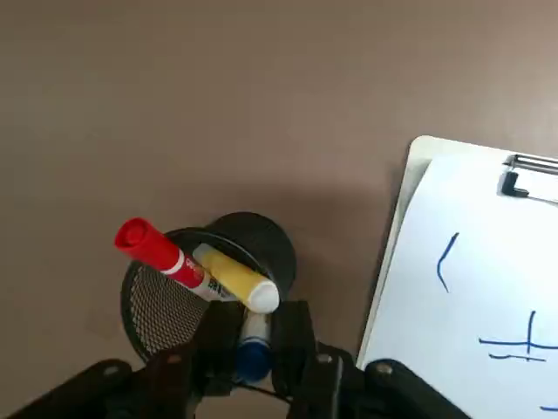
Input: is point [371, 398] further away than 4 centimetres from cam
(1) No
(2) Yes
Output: 2
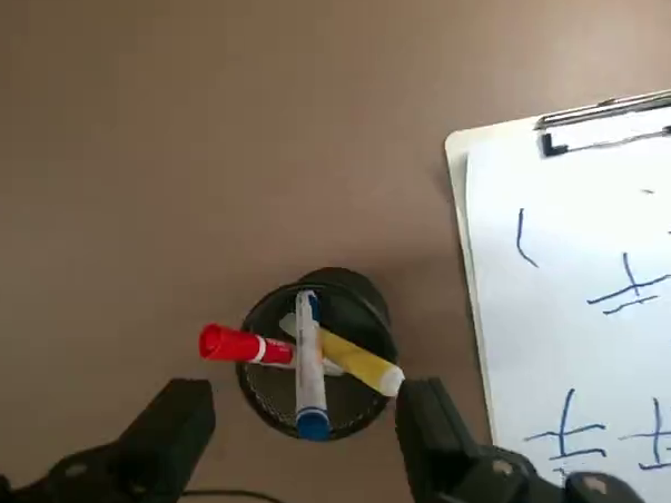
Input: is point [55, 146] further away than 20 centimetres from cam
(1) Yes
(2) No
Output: 1
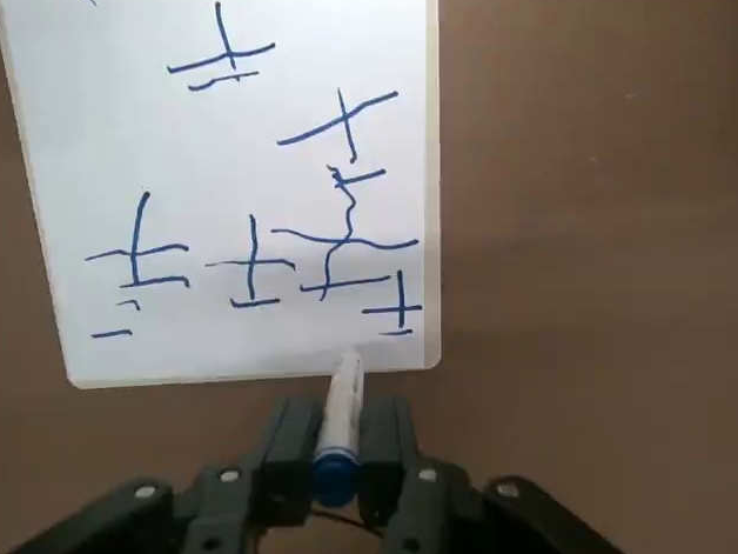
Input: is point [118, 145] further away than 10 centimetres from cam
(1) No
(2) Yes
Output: 2
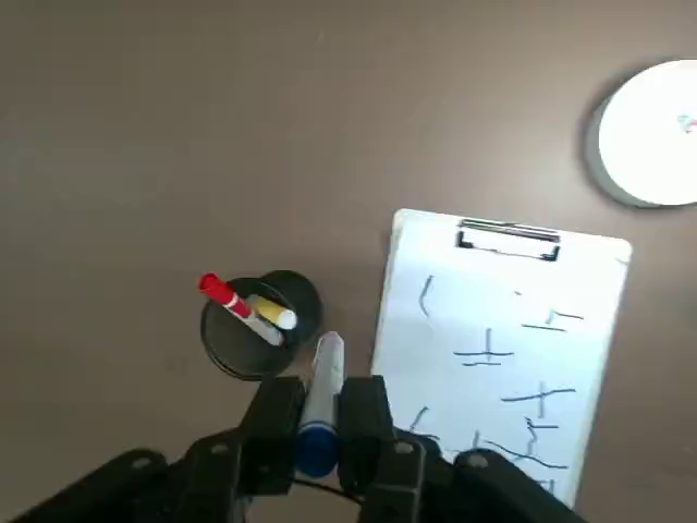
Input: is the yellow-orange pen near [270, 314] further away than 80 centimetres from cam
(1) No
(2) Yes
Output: 1
